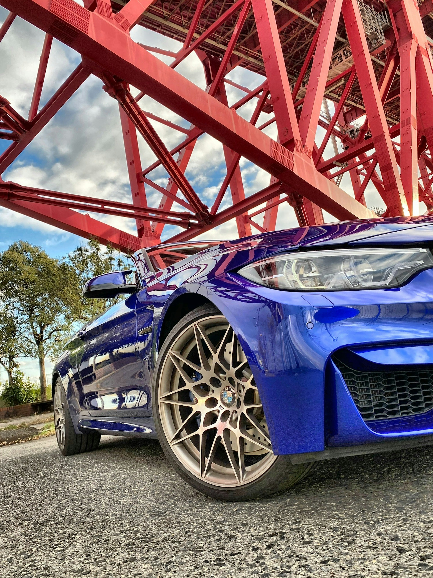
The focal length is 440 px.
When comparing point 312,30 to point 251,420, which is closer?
point 251,420

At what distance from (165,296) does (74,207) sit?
639 cm

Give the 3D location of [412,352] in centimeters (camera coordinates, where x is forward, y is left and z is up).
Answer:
(129, -58, -19)

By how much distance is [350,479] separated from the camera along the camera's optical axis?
5.39 ft

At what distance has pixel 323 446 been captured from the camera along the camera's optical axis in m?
1.29

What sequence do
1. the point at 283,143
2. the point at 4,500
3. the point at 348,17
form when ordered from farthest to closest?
the point at 348,17
the point at 283,143
the point at 4,500

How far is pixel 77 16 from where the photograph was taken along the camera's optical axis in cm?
435

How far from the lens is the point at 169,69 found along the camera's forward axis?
5.32 m

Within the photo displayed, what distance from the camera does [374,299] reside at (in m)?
1.31

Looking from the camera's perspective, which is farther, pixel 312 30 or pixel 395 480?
pixel 312 30

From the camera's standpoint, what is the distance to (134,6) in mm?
4969

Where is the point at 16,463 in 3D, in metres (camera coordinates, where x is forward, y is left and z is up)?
(3.40, 1.55, -1.35)

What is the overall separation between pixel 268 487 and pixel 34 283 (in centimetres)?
2034

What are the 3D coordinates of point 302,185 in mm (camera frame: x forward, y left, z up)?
(7270, -1420, 1704)

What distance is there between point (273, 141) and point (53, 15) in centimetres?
346

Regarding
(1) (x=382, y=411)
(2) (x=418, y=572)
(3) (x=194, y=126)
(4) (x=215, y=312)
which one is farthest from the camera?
(3) (x=194, y=126)

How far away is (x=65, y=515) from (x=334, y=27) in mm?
8332

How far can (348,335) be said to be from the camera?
128 cm

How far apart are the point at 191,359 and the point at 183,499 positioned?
546mm

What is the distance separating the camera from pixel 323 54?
7199mm

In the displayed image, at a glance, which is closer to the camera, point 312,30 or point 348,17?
point 348,17

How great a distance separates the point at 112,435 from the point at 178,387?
244cm

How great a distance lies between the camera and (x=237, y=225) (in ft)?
40.3
